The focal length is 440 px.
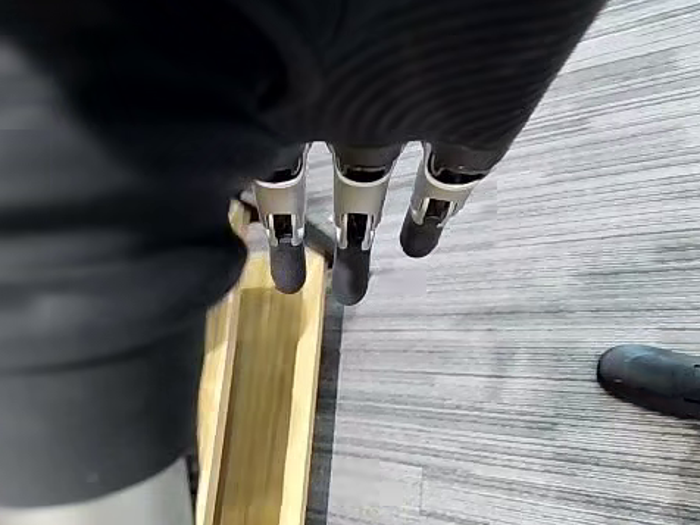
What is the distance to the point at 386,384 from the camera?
2.119 feet

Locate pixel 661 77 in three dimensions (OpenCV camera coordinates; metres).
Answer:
(0.384, -0.227, 0.605)

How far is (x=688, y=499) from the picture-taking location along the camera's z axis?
45.9cm

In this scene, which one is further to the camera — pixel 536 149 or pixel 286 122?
pixel 536 149

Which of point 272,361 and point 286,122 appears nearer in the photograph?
point 286,122

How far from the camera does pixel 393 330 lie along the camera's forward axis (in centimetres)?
66.7

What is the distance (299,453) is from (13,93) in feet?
1.941

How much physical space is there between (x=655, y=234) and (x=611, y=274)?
0.064m

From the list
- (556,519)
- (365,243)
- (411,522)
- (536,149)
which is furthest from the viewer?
(536,149)

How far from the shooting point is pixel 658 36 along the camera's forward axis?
0.623m

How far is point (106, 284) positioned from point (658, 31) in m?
0.770

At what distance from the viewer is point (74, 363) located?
0.047 meters

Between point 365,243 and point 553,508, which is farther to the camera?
point 553,508

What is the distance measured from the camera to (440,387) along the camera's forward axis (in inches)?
23.92

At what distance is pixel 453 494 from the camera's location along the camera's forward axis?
1.824 feet

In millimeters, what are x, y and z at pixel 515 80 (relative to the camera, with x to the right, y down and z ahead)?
(25, -28, 75)

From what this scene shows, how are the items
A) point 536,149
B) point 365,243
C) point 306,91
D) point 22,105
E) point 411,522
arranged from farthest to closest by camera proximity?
point 536,149
point 411,522
point 365,243
point 306,91
point 22,105

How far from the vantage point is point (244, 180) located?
0.062 meters

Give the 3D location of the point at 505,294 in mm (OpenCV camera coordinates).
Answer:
(205, 45, 606)

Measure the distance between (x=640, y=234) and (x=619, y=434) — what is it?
235mm

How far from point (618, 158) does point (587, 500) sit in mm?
415

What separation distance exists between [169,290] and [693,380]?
0.563 metres

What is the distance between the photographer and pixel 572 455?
1.688ft
